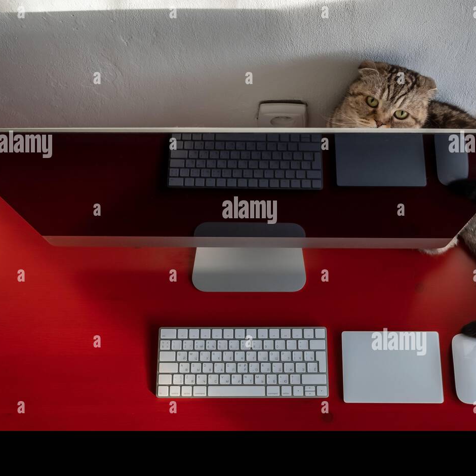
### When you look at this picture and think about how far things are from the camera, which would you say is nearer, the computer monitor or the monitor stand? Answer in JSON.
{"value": "computer monitor"}

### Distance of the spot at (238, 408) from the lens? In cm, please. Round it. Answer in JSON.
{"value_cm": 86}

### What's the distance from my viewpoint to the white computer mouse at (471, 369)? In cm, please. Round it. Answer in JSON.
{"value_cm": 87}

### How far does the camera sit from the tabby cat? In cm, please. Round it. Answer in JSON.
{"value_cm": 91}

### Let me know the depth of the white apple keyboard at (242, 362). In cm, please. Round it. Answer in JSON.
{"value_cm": 87}

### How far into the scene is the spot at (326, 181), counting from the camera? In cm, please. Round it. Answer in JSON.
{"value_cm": 78}

